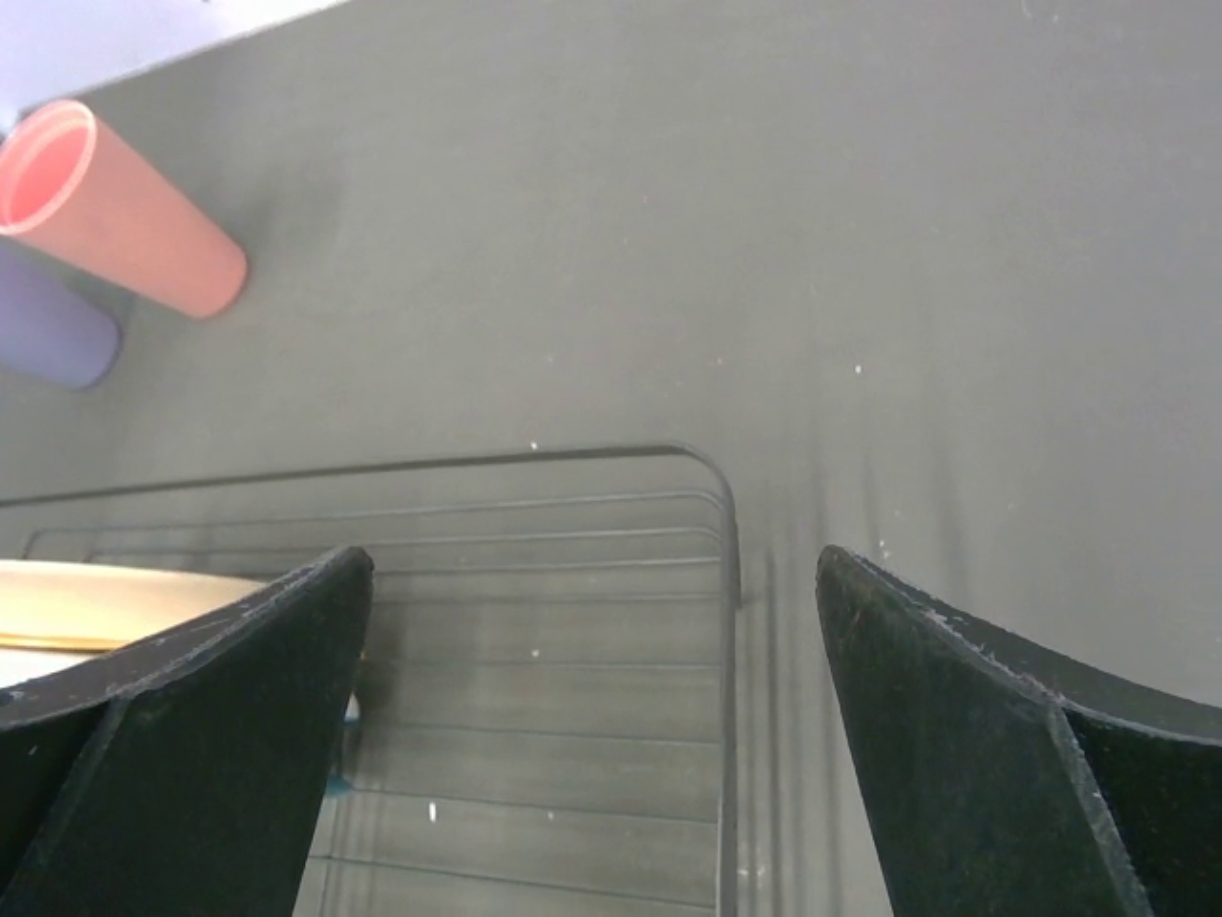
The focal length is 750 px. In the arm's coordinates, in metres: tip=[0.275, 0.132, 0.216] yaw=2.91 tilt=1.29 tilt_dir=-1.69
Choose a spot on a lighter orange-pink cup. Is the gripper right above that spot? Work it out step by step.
Lighter orange-pink cup: at (83, 199)
Spot straight below the gripper: (765, 682)
Error right in the image ≈ -0.336 m
Error up in the image ≈ 0.256 m
Image right, in the arm's axes = (cos(yaw), sin(yaw)) = (cos(2.91), sin(2.91)) = (-0.973, 0.230)
Image up, in the arm's axes = (-sin(yaw), cos(yaw)) = (-0.230, -0.973)
Move = error right × image right + error up × image up = -0.336 × (-0.973, 0.230) + 0.256 × (-0.230, -0.973) = (0.268, -0.326) m
Goal = tip + move = (0.275, 0.132) + (0.268, -0.326) = (0.543, -0.194) m
Distance to move = √(0.268² + (-0.326)²) = 0.422 m
Lined up (within 0.02 m)? 0.422 ≥ 0.02, so no
